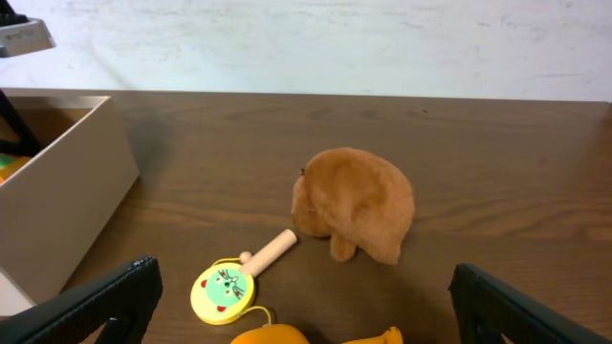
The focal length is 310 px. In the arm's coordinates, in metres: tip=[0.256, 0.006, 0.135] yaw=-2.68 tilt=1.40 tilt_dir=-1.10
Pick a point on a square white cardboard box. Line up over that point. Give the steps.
Square white cardboard box: at (62, 194)
Where the gripper would land: below the picture
Offset right in the picture ≈ -0.201 m
Offset up in the picture ≈ 0.136 m
Picture right, in the arm's axes = (cos(yaw), sin(yaw)) = (cos(-2.68), sin(-2.68)) = (-0.895, -0.445)
Picture up, in the arm's axes = (-sin(yaw), cos(yaw)) = (0.445, -0.895)
Move = offset right * picture right + offset up * picture up = -0.201 * (-0.895, -0.445) + 0.136 * (0.445, -0.895) = (0.240, -0.032) m
Goal = tip + move = (0.256, 0.006) + (0.240, -0.032) = (0.496, -0.026) m
Distance to move = sqrt(0.240^2 + (-0.032)^2) = 0.242 m
Lined up already (within 0.02 m)? 0.242 >= 0.02, so no
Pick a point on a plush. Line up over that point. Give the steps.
Plush: at (354, 201)
Where the gripper would land: below the picture
Offset right in the picture ≈ 0.036 m
Offset up in the picture ≈ 0.132 m
Picture right, in the arm's axes = (cos(yaw), sin(yaw)) = (cos(-2.68), sin(-2.68)) = (-0.895, -0.445)
Picture up, in the arm's axes = (-sin(yaw), cos(yaw)) = (0.445, -0.895)
Move = offset right * picture right + offset up * picture up = 0.036 * (-0.895, -0.445) + 0.132 * (0.445, -0.895) = (0.027, -0.134) m
Goal = tip + move = (0.256, 0.006) + (0.027, -0.134) = (0.283, -0.128) m
Distance to move = sqrt(0.027^2 + (-0.134)^2) = 0.137 m
Lined up already (within 0.02 m)? 0.137 >= 0.02, so no
